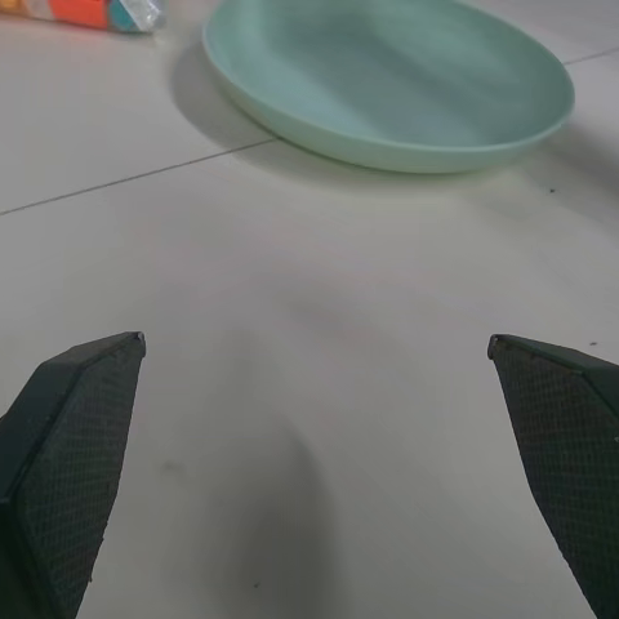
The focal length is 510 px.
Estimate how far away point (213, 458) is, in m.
0.135
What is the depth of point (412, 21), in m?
0.326
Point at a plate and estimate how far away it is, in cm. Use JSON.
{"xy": [387, 76], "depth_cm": 29.1}
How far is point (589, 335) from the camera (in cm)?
18.0
